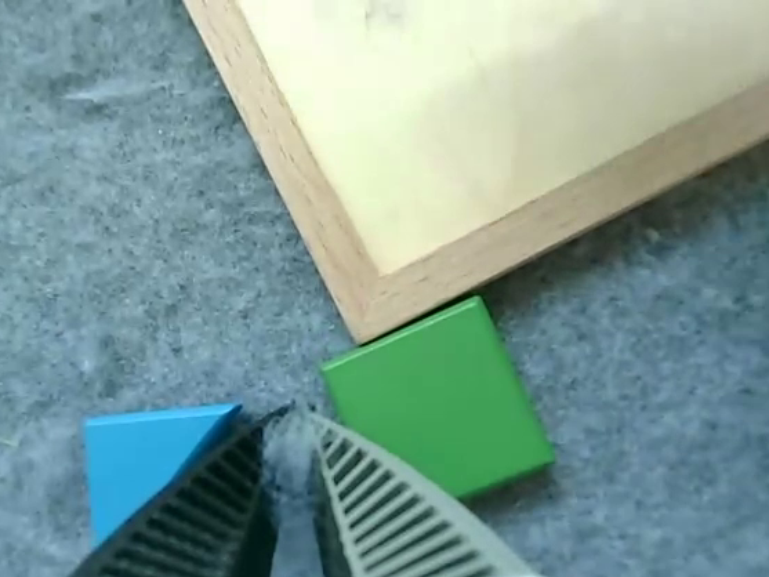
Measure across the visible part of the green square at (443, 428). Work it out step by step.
Real size ≈ 3.4 cm
Opposite edges: (399, 330), (473, 495)
Size in pixels = √((473 - 399)² + (495 - 330)²) = 181 px
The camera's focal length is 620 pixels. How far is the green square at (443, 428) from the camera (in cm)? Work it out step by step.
Distance from the camera = focal length · real size / size in pixels = 620 · 3.4 / 181 = 11.6 cm
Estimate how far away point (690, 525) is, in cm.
12.0
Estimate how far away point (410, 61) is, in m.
0.13
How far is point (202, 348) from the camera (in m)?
0.14
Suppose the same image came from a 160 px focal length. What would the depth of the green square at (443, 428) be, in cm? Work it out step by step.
Distance from the camera = focal length · real size / size in pixels = 160 · 3.4 / 181 = 3.0 cm
